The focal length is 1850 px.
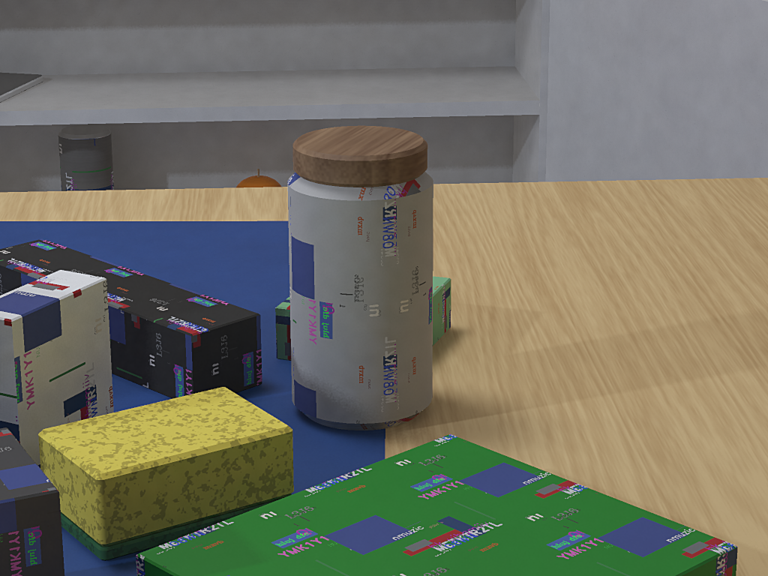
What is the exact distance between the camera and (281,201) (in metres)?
1.281

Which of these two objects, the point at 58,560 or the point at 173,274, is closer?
the point at 58,560

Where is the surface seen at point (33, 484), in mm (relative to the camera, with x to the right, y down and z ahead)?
(-127, 71, 668)

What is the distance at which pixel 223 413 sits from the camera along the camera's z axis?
807 millimetres

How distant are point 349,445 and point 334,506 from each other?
12.4cm

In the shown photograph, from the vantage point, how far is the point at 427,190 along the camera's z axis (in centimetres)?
86.7

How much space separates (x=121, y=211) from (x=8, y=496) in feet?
2.011

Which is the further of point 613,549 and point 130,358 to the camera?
point 130,358

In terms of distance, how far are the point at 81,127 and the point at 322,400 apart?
4.994 feet

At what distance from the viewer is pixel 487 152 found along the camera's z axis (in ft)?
8.081

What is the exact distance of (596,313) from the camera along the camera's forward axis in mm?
1053

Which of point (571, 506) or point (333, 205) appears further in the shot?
point (333, 205)

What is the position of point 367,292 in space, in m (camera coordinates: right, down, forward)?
(-0.007, 0.002, 0.861)

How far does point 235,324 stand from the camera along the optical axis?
92.3 cm

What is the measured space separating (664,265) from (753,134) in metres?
0.802

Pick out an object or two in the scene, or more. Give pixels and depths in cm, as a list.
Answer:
- jar [361, 277]: 85.8 cm

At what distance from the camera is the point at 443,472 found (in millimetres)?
779

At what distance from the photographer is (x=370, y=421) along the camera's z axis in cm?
88.1
